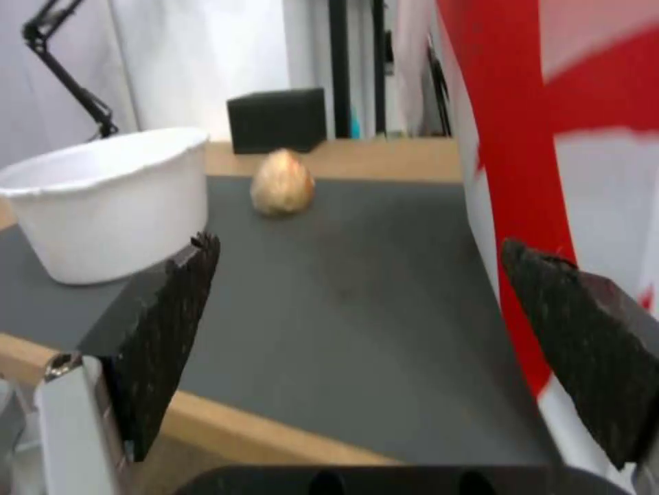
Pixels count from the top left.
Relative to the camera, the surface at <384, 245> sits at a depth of 15.1 inches.
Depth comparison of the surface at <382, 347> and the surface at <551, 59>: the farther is the surface at <382, 347>.
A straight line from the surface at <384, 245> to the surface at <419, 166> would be 10.2 inches long.
